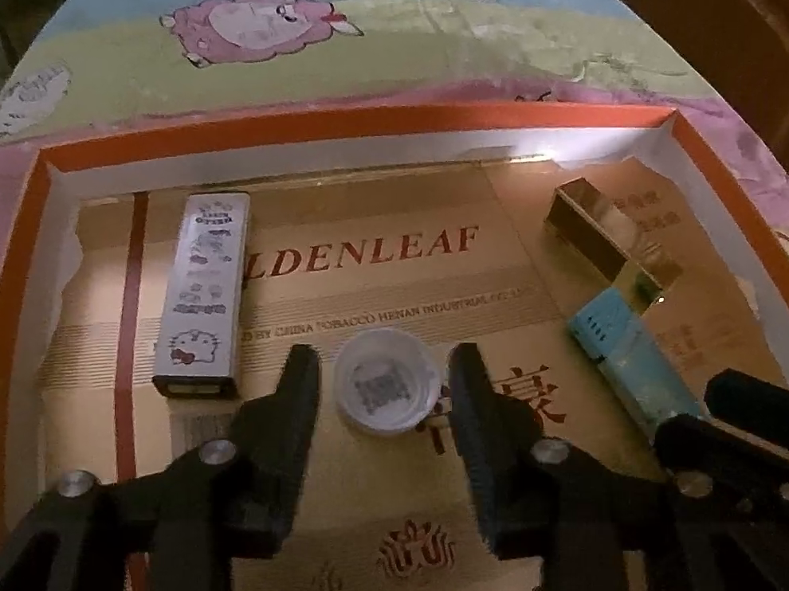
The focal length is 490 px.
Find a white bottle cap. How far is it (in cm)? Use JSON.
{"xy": [386, 389], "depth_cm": 13.7}
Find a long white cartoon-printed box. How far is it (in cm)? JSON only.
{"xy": [203, 292], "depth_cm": 14.5}
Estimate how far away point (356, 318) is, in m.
0.161
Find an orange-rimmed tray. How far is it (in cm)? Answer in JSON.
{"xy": [313, 120], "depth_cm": 18.3}
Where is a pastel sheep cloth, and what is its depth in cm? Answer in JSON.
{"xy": [266, 25], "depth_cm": 29.4}
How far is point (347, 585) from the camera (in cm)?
10.6
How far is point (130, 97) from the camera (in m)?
0.233
